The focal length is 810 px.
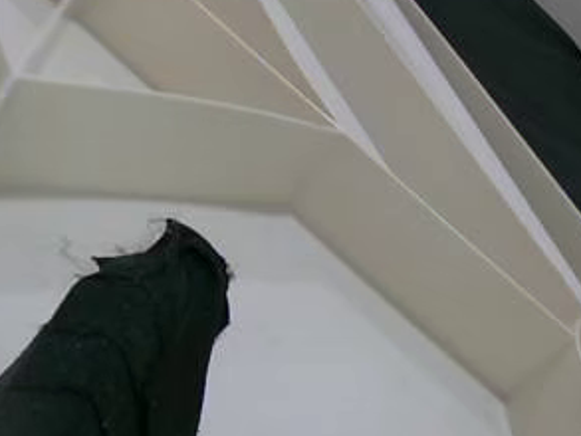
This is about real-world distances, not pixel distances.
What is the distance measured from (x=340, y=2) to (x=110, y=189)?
136 mm

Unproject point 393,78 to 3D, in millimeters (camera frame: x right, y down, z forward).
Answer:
(35, -48, 272)

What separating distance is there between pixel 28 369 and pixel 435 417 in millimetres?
151

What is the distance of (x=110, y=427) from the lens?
0.07 m

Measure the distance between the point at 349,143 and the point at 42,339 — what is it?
157 mm

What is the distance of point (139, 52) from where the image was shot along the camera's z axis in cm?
24.1

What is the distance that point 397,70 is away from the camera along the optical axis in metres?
0.27

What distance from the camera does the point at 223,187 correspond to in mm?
215

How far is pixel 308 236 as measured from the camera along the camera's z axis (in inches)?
9.06

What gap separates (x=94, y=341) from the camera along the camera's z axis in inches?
3.02

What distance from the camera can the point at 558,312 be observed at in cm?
23.2

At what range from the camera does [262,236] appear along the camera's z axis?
0.22 metres

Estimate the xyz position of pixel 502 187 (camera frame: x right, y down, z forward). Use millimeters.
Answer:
(67, -10, 250)

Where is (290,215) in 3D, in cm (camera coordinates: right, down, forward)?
(0.1, -0.1, 23.1)

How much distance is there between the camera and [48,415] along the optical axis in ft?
0.23

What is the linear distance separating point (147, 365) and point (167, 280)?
1.4cm
